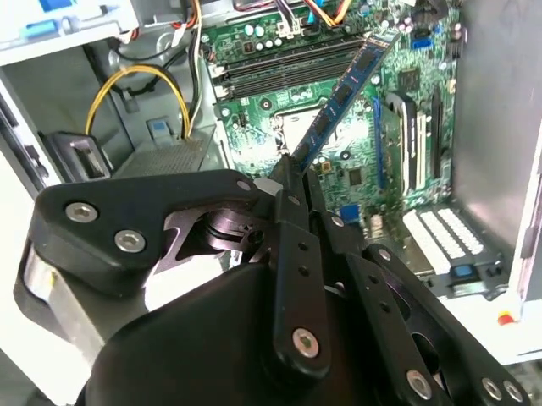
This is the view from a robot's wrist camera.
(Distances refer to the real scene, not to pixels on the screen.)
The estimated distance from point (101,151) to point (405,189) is 26.2 cm.
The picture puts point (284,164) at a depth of 15.3 cm.
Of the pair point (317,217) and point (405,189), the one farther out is point (405,189).
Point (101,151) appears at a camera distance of 22.7 cm.
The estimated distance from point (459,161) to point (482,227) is 7.5 cm.
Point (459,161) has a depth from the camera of 36.8 cm.
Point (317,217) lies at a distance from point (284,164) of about 3.7 cm.
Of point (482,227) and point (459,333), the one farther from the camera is point (482,227).
